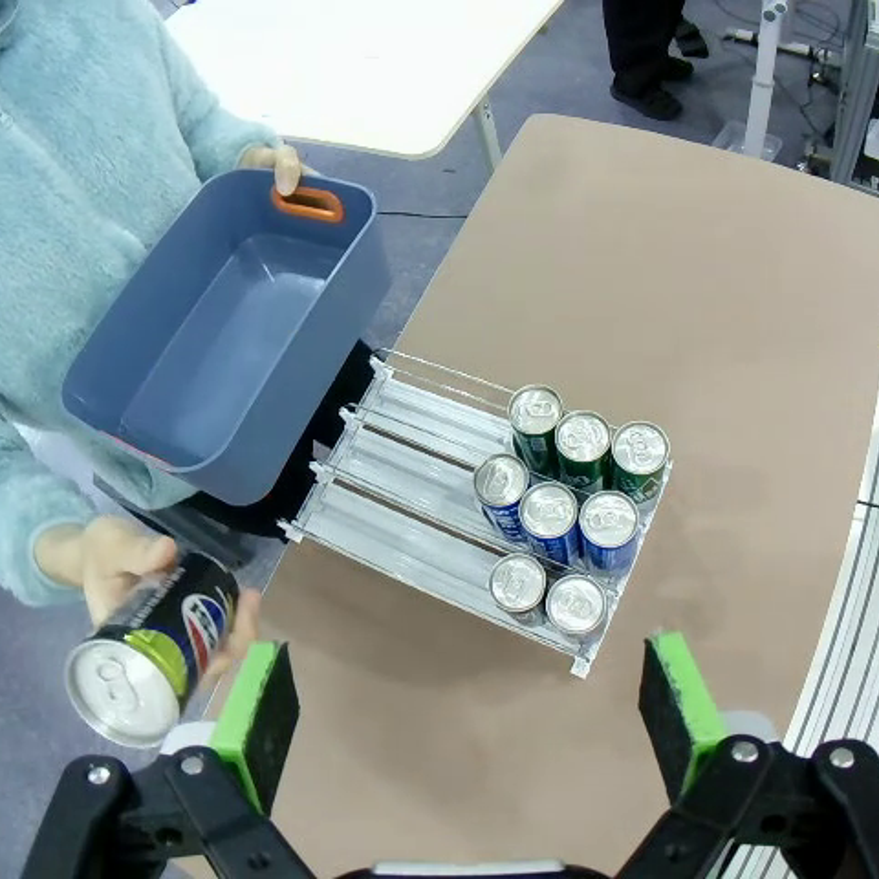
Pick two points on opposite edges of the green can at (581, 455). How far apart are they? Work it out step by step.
Physical size ≈ 4.6 cm
Edge pixels: (557, 455), (608, 455)
Apparent size = 608 - 557 = 51 px
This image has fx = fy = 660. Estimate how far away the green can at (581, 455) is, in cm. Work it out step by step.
Depth = focal length · physical size / apparent size = 660 · 4.6 / 51 = 59.5 cm
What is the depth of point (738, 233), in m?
0.81
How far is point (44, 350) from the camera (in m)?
0.53
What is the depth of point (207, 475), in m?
0.47
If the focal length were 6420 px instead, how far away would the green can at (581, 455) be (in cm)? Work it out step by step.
Depth = focal length · physical size / apparent size = 6420 · 4.6 / 51 = 579.1 cm
